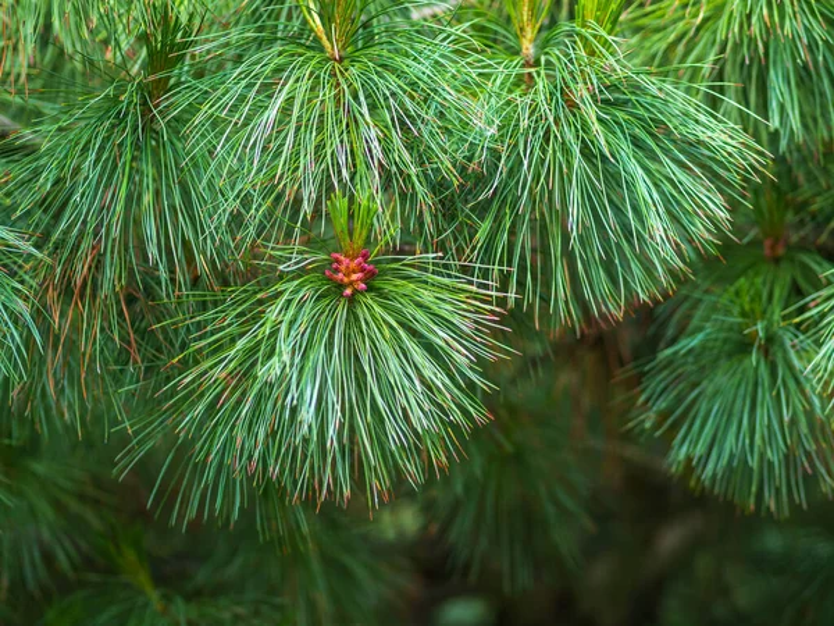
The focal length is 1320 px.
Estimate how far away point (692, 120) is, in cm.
65.3
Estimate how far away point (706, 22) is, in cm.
76.3
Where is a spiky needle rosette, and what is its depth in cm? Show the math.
Pixel: (330, 379)
Opposite edges: (127, 456), (488, 334)
Span in the image = sqrt((488 - 127)**2 + (456 - 334)**2) = 381 px
True span ~ 18.0 cm
Depth = focal length * true span / span in the image = 1320 * 18.0 / 381 = 62.4 cm
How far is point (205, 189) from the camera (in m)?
0.652
